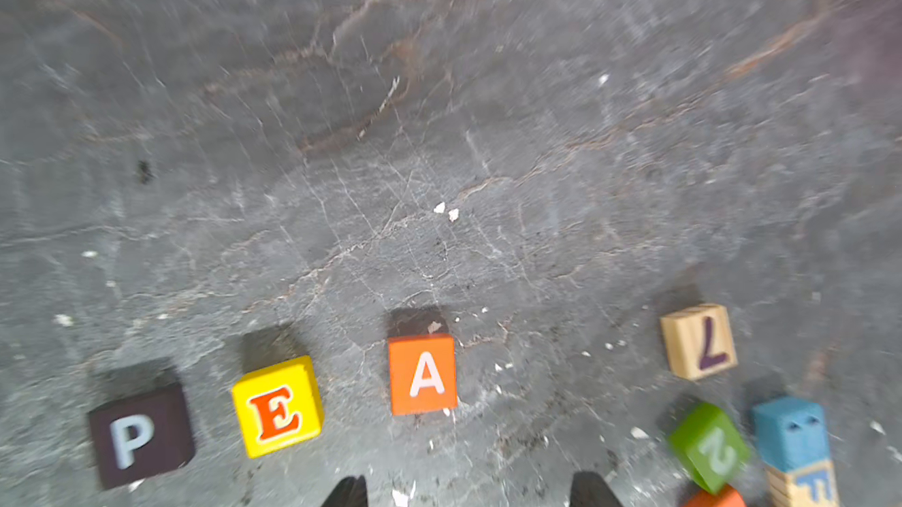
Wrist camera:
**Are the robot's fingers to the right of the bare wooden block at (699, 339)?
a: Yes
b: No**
b

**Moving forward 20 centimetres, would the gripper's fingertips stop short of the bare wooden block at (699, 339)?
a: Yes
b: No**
b

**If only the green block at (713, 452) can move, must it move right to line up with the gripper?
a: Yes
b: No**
b

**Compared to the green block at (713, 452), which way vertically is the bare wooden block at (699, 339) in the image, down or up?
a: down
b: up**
b

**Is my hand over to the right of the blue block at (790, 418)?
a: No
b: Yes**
a

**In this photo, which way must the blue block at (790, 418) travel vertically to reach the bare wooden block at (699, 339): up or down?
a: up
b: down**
a

